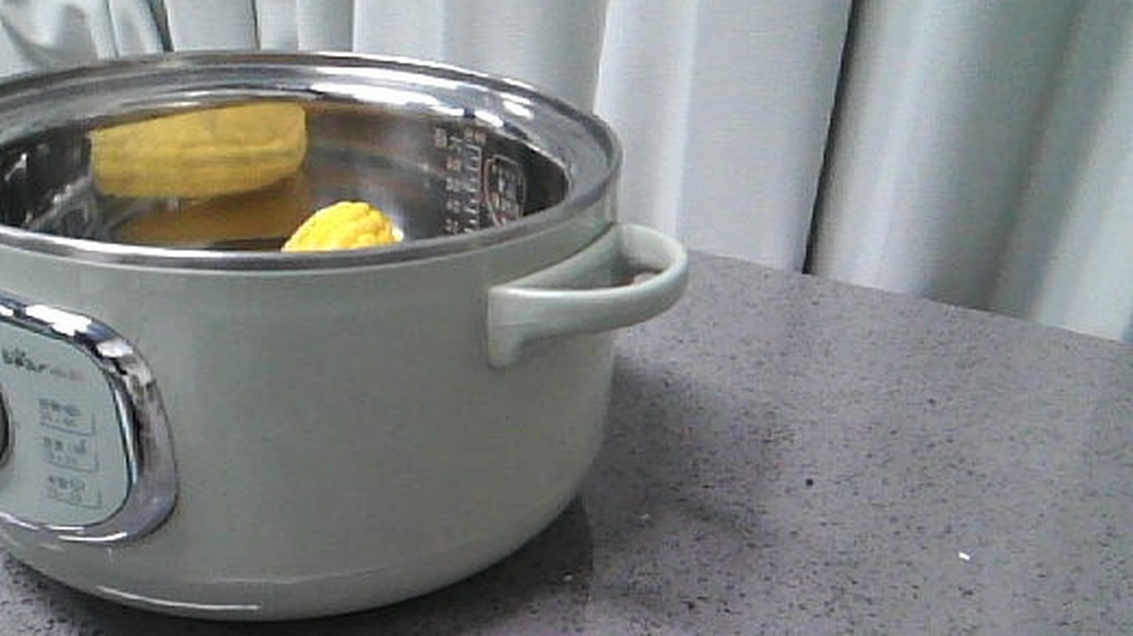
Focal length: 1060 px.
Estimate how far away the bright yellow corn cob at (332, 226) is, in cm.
43.5
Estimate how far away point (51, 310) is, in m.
0.283
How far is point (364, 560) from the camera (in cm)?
32.5
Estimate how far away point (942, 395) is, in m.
0.519
